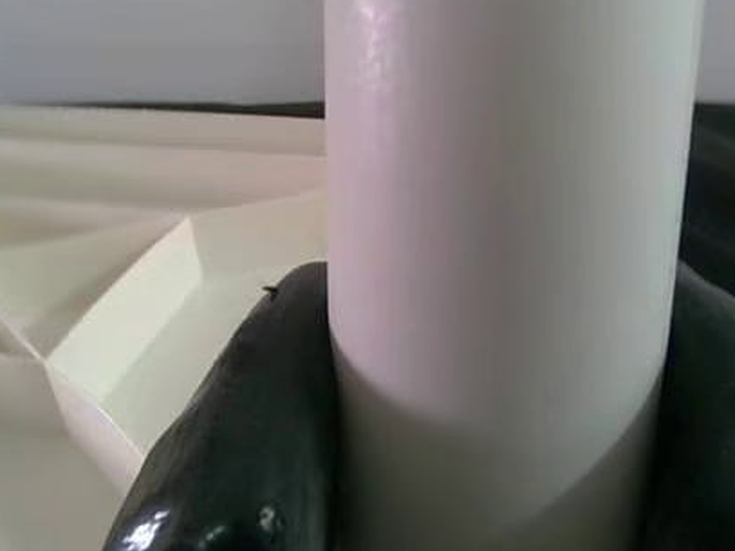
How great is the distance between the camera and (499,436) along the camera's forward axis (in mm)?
63

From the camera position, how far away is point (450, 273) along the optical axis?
6.0cm

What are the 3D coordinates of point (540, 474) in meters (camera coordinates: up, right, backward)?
(-0.017, 0.015, -0.064)

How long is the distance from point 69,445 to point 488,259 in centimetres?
24.7

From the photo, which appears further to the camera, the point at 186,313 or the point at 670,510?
the point at 186,313

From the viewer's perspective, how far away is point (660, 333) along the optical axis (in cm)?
6.4

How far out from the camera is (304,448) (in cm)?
6.3

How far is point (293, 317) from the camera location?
0.075 m

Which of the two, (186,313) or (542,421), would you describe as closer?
(542,421)

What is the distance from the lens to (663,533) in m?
0.063

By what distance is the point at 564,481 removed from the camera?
64 mm

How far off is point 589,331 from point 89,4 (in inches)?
20.21

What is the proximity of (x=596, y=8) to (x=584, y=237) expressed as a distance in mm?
18

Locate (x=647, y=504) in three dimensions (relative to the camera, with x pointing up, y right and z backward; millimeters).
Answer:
(-22, 26, -68)

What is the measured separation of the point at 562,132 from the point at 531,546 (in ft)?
0.122

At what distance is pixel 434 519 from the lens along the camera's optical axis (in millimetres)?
68

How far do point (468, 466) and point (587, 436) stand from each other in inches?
0.42

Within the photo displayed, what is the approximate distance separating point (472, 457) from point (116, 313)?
28.9 centimetres

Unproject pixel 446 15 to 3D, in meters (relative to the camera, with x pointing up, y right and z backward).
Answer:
(0.021, 0.006, -0.056)

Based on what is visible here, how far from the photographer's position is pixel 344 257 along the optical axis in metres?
0.068

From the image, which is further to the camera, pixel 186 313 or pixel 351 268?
pixel 186 313
